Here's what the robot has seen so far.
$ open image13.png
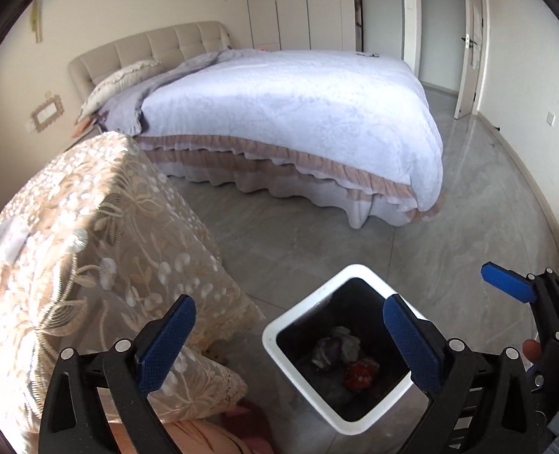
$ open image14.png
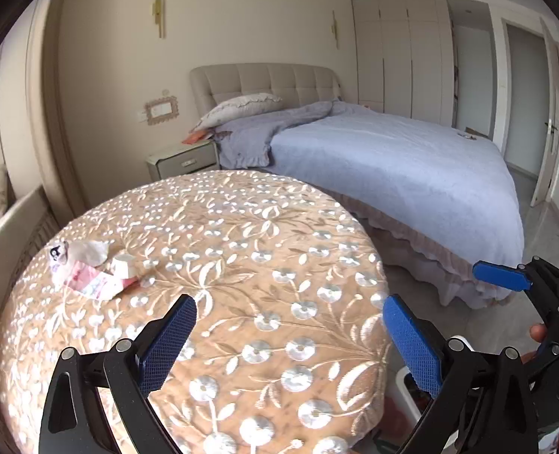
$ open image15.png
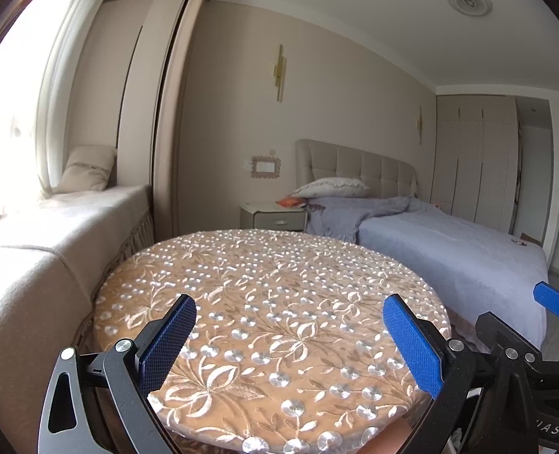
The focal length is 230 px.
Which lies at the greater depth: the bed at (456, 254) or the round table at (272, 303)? the bed
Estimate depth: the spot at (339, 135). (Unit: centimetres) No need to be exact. 220 cm
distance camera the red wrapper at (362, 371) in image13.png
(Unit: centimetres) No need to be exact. 42 cm
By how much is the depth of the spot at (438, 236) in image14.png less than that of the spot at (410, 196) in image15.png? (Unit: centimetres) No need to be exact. 184 cm
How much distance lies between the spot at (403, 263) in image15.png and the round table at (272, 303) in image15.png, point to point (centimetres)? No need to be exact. 93 cm
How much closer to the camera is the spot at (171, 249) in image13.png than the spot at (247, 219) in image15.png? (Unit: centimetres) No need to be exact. 157 cm
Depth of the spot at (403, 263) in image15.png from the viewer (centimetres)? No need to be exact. 105 cm
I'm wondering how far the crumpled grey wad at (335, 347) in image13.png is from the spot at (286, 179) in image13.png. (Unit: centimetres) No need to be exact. 58 cm
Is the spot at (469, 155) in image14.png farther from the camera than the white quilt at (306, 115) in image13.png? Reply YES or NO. YES
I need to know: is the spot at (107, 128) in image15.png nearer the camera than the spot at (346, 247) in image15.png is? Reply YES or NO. NO
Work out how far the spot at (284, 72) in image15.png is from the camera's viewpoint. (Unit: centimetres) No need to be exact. 180 cm
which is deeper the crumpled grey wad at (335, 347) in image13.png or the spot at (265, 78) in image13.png the spot at (265, 78) in image13.png
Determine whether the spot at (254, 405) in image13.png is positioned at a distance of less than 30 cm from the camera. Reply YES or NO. NO
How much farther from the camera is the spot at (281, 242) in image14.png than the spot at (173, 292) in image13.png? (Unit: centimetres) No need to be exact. 7 cm
